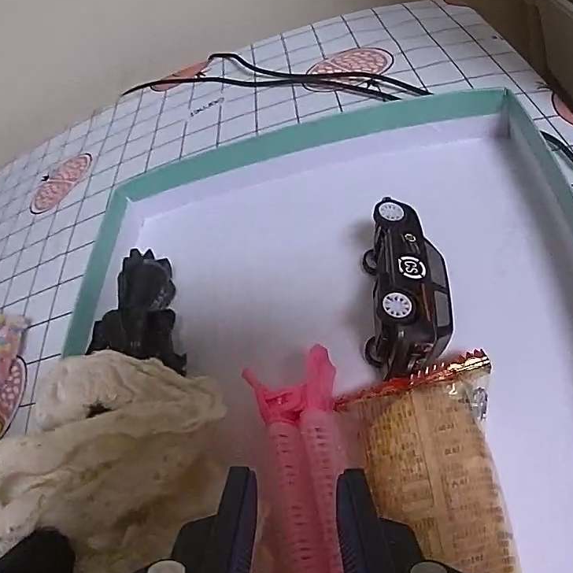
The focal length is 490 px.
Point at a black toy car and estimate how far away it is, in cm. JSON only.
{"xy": [408, 288], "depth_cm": 16.0}
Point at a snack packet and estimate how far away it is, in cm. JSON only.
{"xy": [440, 493], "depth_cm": 13.0}
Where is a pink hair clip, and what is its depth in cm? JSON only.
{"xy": [314, 508], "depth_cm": 14.3}
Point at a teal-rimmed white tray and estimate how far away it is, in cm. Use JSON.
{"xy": [314, 131], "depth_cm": 23.2}
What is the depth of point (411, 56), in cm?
29.5
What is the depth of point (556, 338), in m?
0.164
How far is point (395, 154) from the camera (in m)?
0.236
